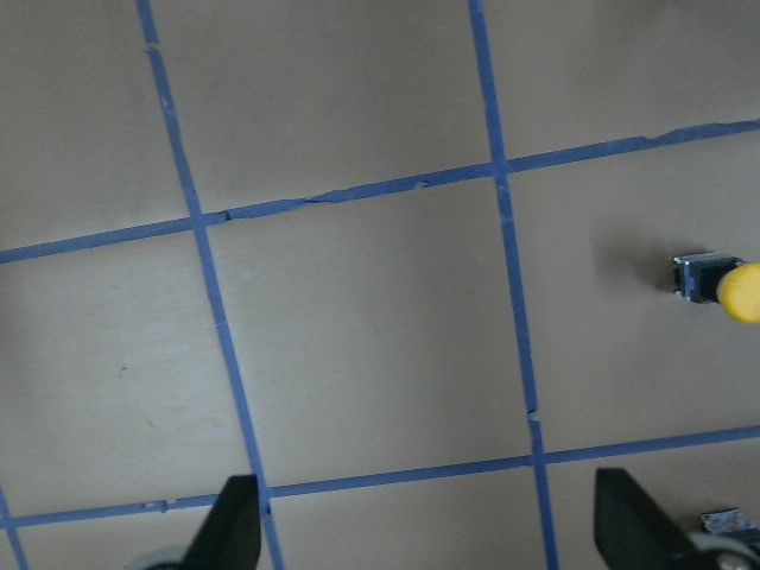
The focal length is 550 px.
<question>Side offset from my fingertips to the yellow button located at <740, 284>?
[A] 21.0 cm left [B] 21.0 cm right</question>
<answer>B</answer>
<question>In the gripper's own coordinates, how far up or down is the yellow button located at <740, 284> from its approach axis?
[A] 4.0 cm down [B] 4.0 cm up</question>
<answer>B</answer>
